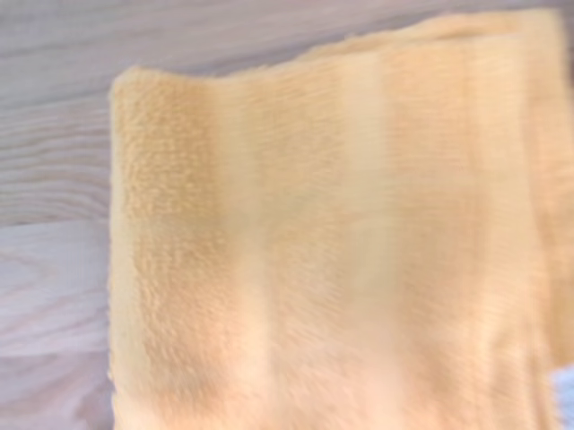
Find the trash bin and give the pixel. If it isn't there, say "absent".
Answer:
absent
